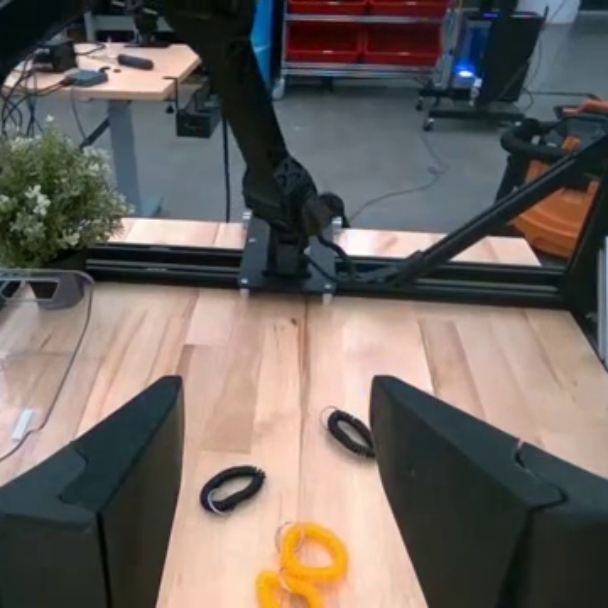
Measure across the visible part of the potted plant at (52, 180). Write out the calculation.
Actual size ~ 16.0 cm
Edge pixels: (52, 127), (52, 267)
Apparent size = 267 - 127 = 140 px
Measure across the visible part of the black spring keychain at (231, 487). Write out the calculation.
Actual size ~ 5.9 cm
Edge pixels: (203, 505), (259, 470)
Apparent size = sqrt((259 - 203)**2 + (505 - 470)**2) = 66 px
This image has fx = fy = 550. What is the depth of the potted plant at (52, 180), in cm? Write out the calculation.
Distance = focal length * actual size / apparent size = 550 * 16.0 / 140 = 62.9 cm
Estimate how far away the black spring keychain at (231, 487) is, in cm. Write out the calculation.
Distance = focal length * actual size / apparent size = 550 * 5.9 / 66 = 49.2 cm
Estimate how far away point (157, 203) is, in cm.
273.2
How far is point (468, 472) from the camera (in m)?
0.071
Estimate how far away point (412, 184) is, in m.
2.956
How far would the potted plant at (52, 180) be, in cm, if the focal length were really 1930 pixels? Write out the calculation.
Distance = focal length * actual size / apparent size = 1930 * 16.0 / 140 = 220.6 cm
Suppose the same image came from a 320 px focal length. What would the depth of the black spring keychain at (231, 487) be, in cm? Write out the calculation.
Distance = focal length * actual size / apparent size = 320 * 5.9 / 66 = 28.6 cm
